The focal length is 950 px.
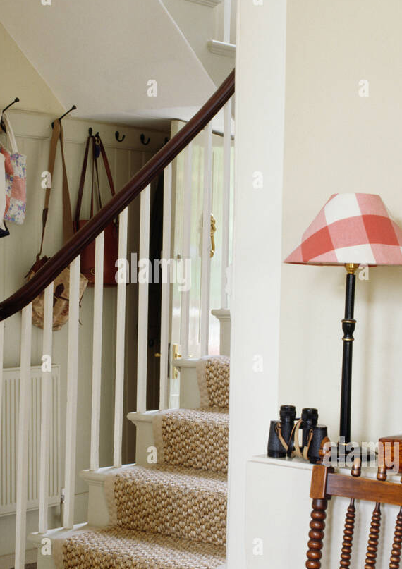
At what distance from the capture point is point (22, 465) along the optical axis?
3.23 metres

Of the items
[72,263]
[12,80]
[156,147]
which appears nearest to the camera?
[72,263]

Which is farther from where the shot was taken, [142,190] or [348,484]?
[142,190]

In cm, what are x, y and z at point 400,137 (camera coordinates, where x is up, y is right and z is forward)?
(36, 48, 235)

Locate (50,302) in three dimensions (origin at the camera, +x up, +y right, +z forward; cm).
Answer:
(-6, -53, 331)

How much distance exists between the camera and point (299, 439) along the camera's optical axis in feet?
7.52

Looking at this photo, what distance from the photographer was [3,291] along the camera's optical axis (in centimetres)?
444

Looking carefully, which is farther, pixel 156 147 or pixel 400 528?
pixel 156 147

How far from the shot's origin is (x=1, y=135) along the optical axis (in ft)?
14.3

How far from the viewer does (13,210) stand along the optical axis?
422 centimetres

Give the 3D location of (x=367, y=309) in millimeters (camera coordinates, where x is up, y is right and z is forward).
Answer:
(-64, 416, 2400)

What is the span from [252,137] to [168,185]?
112 centimetres

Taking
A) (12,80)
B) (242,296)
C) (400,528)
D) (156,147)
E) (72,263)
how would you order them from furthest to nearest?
(156,147), (12,80), (72,263), (242,296), (400,528)

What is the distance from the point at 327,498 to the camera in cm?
216

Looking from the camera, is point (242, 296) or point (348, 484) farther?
point (242, 296)

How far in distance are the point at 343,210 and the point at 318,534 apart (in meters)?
0.74

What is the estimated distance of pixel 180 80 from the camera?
4182 millimetres

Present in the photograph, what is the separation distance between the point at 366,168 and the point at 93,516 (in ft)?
5.56

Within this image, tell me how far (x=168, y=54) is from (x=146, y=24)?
16cm

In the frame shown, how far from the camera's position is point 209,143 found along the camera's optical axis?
11.9 ft

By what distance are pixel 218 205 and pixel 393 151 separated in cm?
279

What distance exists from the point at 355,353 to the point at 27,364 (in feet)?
4.16

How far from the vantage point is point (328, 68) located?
97.7 inches
